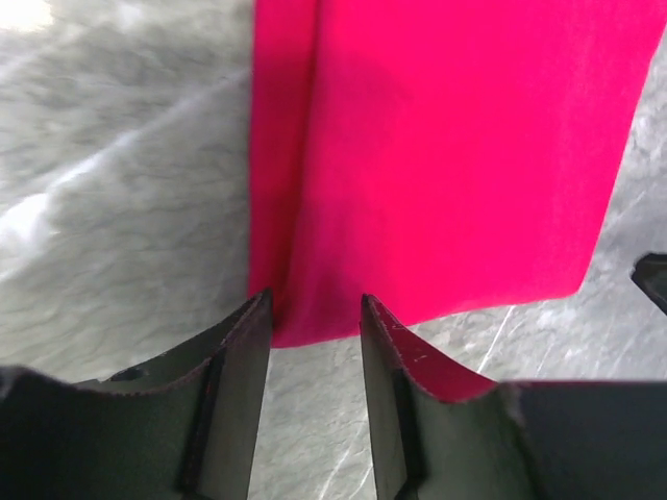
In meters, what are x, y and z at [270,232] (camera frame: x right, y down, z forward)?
(-0.023, -0.008, 0.155)

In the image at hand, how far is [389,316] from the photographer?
118 mm

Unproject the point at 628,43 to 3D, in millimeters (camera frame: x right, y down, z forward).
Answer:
(154, -109, 210)

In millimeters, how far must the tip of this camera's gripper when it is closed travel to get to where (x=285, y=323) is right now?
22

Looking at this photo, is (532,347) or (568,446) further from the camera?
(532,347)

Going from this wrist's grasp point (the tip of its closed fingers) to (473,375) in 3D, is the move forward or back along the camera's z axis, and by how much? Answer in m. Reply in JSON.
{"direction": "back", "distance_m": 0.072}

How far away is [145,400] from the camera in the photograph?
0.050 metres

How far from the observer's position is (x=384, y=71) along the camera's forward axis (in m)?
0.149

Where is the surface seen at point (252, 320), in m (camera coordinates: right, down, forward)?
(-0.022, 0.019, 0.113)

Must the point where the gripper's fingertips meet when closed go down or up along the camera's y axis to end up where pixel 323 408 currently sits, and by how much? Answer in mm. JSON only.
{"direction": "down", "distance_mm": 63}

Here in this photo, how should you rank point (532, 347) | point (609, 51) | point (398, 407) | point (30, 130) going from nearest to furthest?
point (398, 407), point (30, 130), point (609, 51), point (532, 347)

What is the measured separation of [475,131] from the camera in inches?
7.15

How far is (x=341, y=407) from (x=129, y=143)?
0.163 meters

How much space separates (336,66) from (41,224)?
0.106 meters

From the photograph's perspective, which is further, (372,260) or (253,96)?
(372,260)

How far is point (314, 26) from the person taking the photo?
0.135m

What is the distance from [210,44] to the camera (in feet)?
0.412

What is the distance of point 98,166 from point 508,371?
0.282m

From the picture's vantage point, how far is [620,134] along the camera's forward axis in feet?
0.764

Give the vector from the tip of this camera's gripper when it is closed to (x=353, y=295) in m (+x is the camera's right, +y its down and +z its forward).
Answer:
(0.015, 0.001, 0.027)

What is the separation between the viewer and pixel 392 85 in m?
0.153

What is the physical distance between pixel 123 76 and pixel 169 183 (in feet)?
0.111

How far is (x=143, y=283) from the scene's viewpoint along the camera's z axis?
0.142m

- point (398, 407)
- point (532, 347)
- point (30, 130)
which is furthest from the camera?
point (532, 347)

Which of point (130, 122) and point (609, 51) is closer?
point (130, 122)

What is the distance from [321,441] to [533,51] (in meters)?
0.217

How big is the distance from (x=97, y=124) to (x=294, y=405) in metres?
0.147
